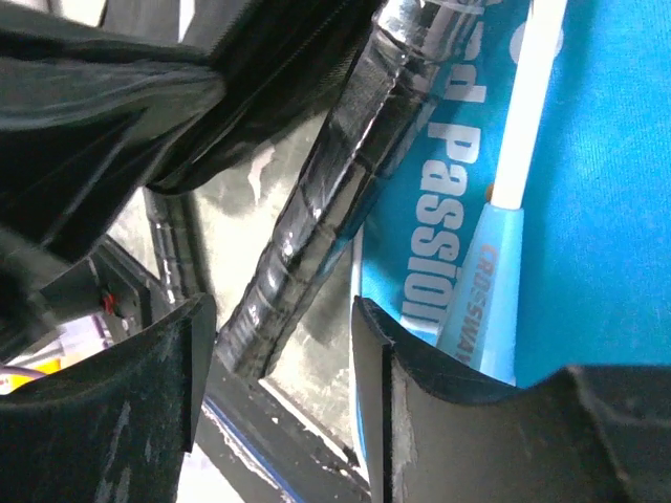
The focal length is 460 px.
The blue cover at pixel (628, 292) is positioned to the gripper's right.
